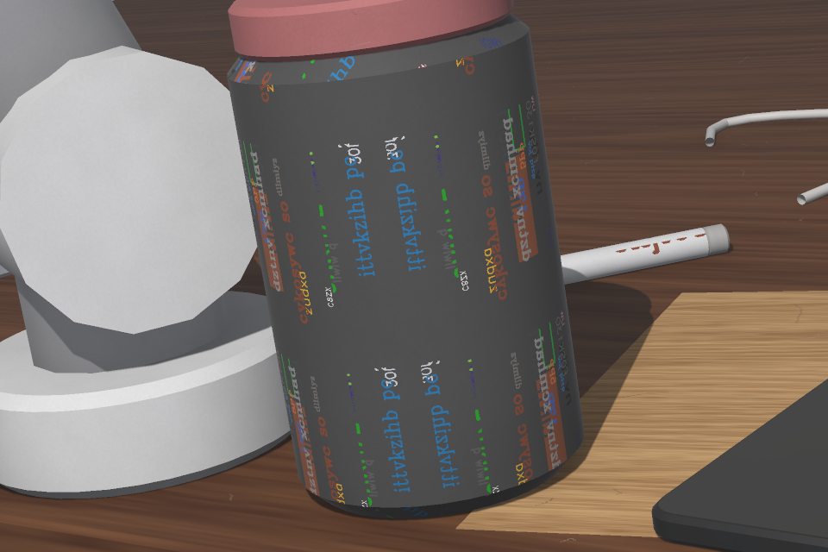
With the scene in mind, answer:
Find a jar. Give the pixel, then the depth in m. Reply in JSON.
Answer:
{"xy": [407, 249], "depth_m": 0.528}

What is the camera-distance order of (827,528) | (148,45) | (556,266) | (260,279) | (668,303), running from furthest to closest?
(148,45) → (260,279) → (668,303) → (556,266) → (827,528)

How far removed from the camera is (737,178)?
0.887 m

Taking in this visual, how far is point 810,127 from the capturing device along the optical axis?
966 millimetres

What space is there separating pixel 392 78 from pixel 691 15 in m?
0.885

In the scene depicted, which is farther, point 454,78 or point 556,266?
point 556,266

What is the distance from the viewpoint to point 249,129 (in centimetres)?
54.1

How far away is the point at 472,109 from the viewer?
0.525 meters

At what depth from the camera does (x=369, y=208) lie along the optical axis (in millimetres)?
525

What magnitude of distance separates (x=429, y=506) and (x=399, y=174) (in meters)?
0.097

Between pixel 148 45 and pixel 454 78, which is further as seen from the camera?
pixel 148 45

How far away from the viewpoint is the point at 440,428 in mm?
541

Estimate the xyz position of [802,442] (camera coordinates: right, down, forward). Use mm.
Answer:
(109, 47, 544)

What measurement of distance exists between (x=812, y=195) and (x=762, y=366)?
209 millimetres

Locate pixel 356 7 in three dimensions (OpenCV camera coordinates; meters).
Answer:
(-0.015, -0.071, 0.514)

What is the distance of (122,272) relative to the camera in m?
0.598

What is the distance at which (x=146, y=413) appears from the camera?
60.1 centimetres

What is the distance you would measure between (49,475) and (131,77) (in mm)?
128
